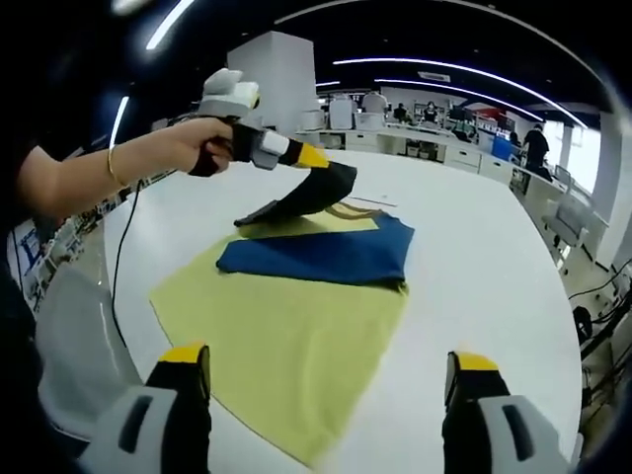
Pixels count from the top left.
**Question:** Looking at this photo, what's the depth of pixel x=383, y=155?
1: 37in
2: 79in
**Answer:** 1

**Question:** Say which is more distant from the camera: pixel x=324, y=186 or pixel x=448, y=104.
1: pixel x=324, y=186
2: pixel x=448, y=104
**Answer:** 2

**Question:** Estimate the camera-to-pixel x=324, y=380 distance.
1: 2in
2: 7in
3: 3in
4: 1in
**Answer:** 2

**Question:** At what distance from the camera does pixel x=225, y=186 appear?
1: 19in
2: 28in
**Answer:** 2

